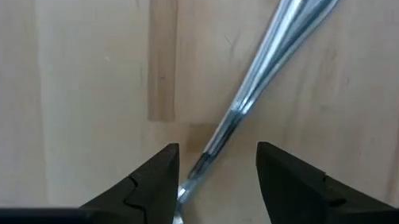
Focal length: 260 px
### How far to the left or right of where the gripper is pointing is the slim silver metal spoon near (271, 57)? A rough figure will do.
2 cm to the right.

